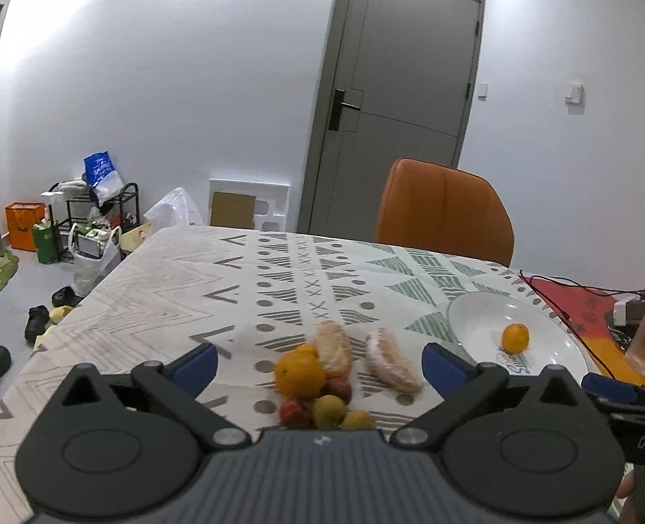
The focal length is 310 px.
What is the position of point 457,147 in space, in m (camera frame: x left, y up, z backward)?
(-0.805, 0.688, -1.652)

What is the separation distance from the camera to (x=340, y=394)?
0.230m

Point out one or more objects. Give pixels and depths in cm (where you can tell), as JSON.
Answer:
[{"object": "white plate", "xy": [471, 323], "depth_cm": 35.3}, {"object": "orange chair", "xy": [444, 212], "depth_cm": 84.3}, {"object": "rack", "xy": [136, 200], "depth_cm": 159.0}, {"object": "white charger", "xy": [623, 308]}, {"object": "plastic cup", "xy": [644, 343]}]

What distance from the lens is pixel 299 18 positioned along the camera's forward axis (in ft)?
4.188

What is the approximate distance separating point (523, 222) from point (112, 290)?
1.389 metres

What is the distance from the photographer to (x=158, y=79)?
1.335 meters

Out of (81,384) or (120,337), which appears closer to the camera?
(81,384)

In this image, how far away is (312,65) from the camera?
1407 millimetres

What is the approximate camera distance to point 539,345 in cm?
33.3

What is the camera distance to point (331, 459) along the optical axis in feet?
0.169

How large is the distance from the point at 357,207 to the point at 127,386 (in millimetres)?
1745

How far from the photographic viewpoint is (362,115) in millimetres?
1546

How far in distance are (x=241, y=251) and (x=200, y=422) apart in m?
0.415

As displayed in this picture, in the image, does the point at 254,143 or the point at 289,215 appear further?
the point at 289,215

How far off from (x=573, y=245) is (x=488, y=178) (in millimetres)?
663

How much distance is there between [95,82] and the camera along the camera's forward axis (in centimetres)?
125.6

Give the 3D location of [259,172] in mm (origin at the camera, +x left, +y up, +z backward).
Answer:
(342, 495, -1639)

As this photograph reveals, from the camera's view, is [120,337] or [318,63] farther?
[318,63]
